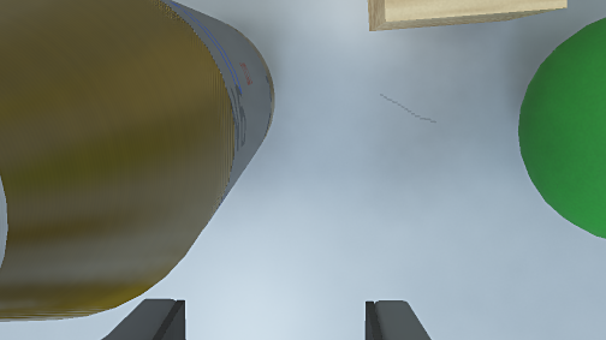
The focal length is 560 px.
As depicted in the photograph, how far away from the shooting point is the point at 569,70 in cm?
14.3

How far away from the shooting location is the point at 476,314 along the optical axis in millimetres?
203

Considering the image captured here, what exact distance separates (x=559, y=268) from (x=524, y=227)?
0.021 m

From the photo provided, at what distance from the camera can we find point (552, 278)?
0.655ft

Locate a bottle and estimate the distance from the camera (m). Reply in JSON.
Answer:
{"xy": [81, 136], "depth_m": 0.061}

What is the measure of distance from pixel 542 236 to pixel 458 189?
0.036m

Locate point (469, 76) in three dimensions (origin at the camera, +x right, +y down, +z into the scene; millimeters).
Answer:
(57, -32, 187)

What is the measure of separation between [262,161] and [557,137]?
96 millimetres

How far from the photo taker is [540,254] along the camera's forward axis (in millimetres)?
198

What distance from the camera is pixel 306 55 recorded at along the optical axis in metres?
0.187

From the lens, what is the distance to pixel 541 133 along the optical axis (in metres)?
0.148

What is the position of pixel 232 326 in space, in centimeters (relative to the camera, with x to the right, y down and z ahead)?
(-2.6, 5.8, 20.6)

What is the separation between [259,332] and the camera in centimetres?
20.7

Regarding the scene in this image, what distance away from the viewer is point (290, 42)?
7.33 inches
